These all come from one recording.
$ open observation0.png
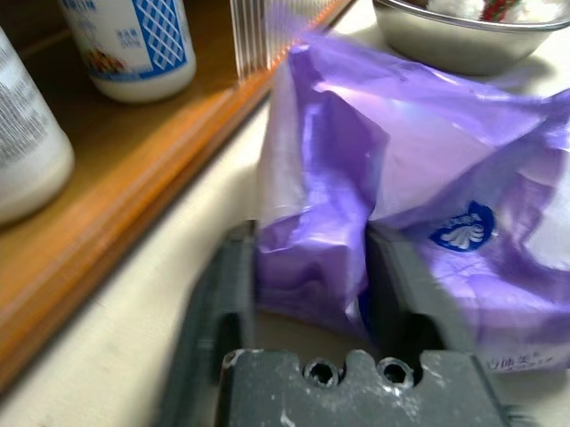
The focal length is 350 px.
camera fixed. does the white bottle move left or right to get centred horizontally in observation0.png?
right
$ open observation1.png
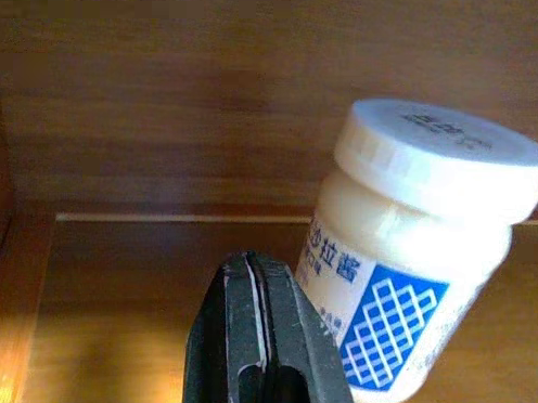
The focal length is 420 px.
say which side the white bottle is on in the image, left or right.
right
